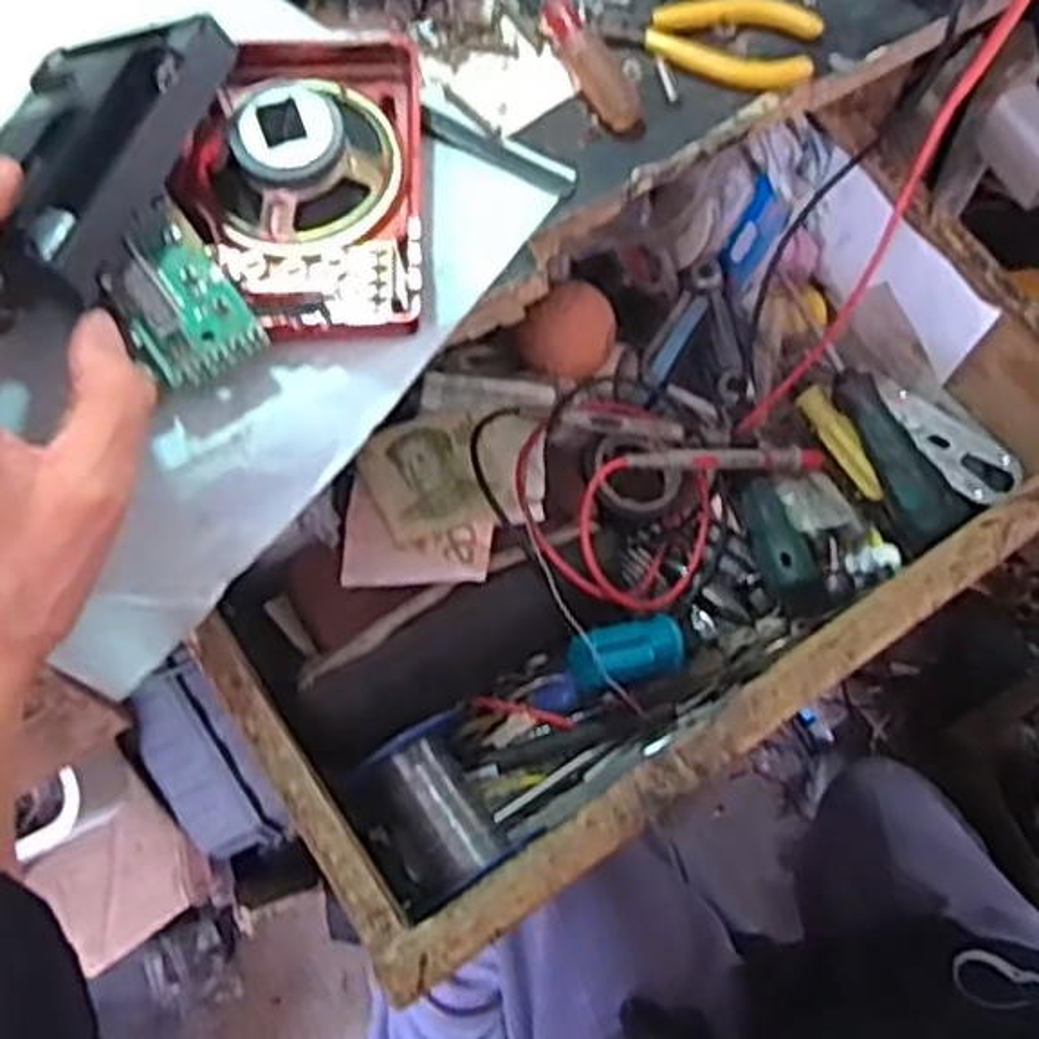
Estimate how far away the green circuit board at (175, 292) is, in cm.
34.7
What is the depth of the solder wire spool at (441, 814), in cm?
46.6
